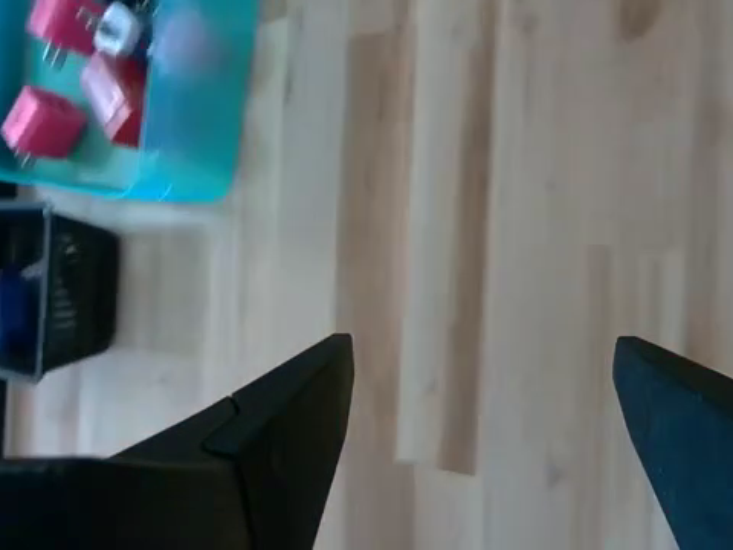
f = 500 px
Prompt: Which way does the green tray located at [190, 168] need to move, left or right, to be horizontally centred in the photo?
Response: Right.

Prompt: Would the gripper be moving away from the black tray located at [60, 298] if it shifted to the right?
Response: Yes.

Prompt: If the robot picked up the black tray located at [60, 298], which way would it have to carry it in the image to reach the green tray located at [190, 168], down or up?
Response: Up.

